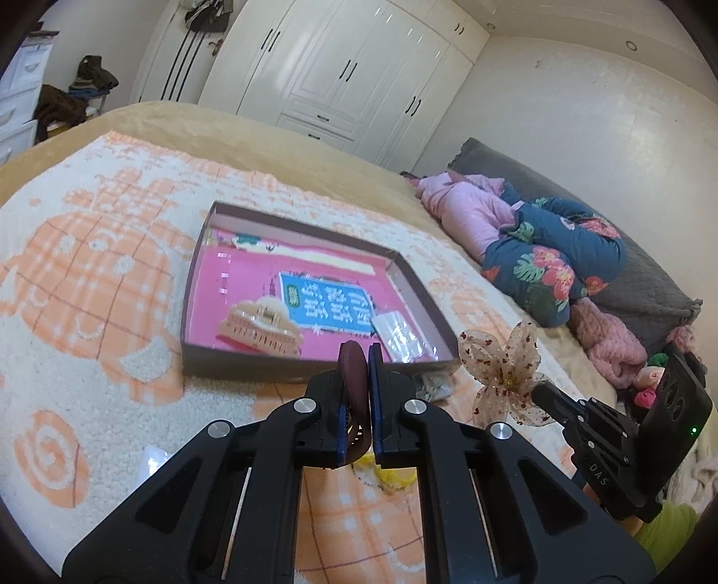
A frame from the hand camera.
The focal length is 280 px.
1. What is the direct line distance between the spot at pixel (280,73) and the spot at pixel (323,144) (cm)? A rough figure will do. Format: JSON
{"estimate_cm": 120}
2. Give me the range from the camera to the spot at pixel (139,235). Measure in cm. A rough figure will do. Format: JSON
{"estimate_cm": 24}
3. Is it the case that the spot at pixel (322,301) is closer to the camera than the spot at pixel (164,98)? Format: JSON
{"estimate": true}
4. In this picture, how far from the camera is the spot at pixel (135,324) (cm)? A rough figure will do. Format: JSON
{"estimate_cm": 17}
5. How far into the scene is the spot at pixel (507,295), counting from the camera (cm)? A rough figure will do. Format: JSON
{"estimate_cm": 76}
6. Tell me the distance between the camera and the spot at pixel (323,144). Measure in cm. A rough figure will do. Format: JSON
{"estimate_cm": 149}
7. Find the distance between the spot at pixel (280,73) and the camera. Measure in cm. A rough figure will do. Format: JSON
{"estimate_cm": 185}
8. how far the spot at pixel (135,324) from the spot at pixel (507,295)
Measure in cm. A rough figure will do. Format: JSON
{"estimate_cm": 87}
